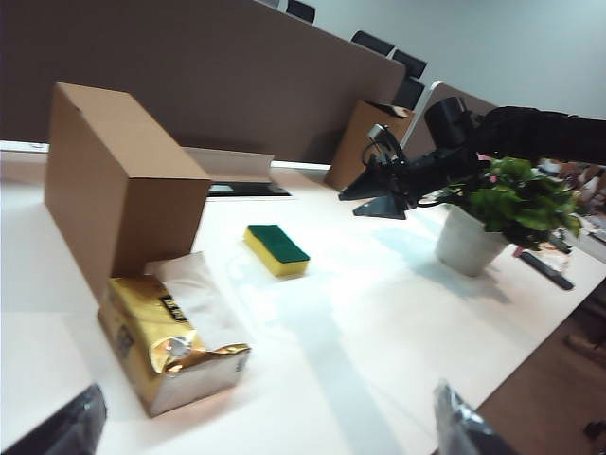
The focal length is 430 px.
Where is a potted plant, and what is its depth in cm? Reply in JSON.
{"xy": [512, 204], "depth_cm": 87.3}
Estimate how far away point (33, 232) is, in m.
0.54
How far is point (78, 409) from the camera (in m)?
0.08
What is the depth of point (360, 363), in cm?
57.8
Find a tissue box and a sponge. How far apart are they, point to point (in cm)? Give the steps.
Tissue box: pixel (171, 370), depth ~ 38.1 cm
Sponge: pixel (268, 241), depth ~ 70.6 cm
Offset across the image ~ 11.7 cm
Depth offset = 70.6 - 38.1 = 32.5 cm
Distance = sqrt(offset across the image**2 + depth offset**2) = sqrt(11.7**2 + 32.5**2) = 34.5 cm
